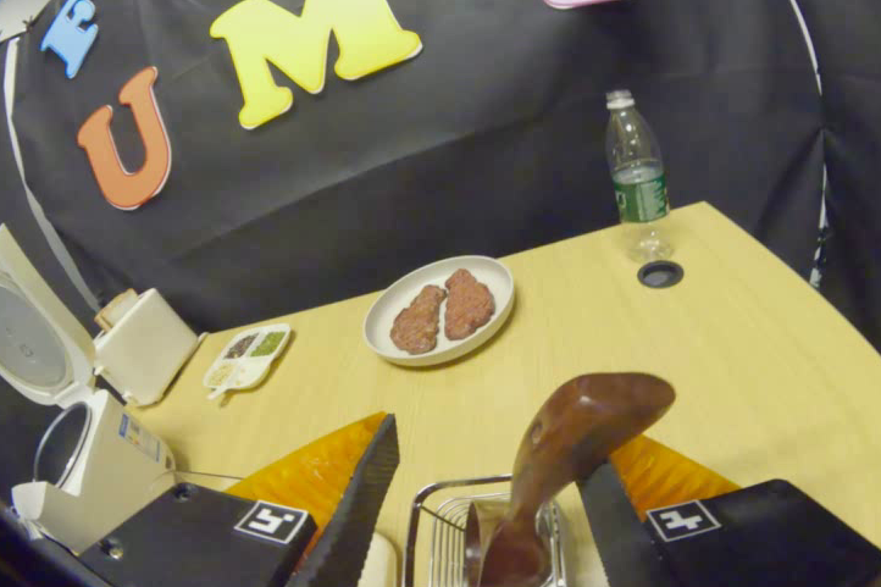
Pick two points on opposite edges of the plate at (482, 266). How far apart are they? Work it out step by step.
Real size ≈ 19.3 cm
Opposite edges: (368, 343), (513, 281)
Size in the image = √((513 - 368)² + (343 - 281)²) = 158 px
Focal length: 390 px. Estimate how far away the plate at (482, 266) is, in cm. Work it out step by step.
Distance from the camera = focal length · real size / size in the image = 390 · 19.3 / 158 = 47.6 cm
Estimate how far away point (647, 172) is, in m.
0.37
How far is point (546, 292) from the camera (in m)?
0.45
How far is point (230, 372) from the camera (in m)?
0.50
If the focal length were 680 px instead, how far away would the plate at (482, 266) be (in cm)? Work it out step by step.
Distance from the camera = focal length · real size / size in the image = 680 · 19.3 / 158 = 83.1 cm
